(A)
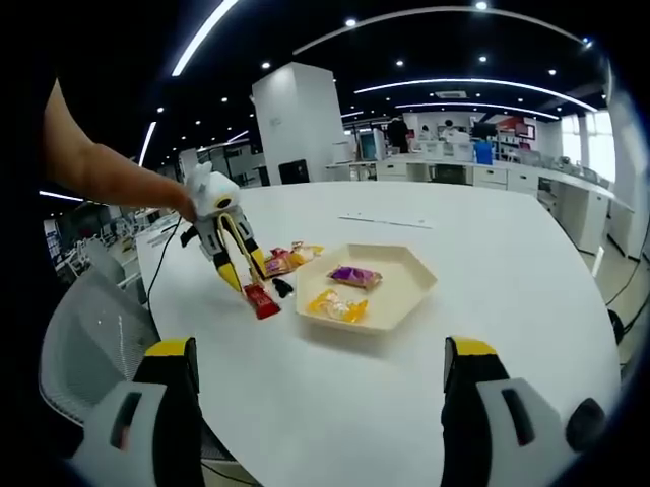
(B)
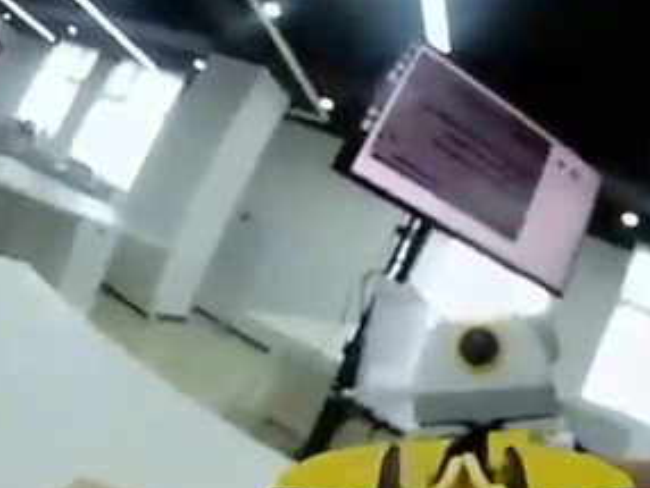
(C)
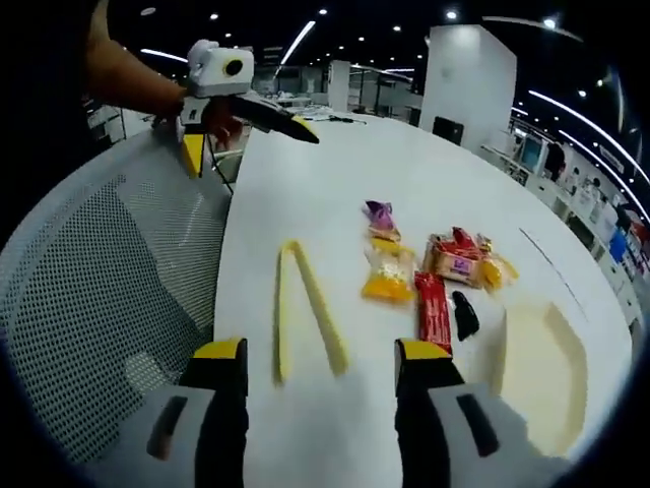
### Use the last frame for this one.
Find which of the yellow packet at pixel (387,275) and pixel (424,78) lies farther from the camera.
Pixel (424,78).

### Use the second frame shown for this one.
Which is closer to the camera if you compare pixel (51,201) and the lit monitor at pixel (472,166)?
The lit monitor at pixel (472,166).

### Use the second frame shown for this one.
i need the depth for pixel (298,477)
3.6 inches.

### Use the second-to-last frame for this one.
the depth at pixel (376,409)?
34.3 inches.

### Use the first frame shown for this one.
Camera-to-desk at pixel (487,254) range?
13.3 inches.

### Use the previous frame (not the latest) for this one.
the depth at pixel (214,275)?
204.5 inches.

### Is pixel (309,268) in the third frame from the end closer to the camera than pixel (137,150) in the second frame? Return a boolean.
True

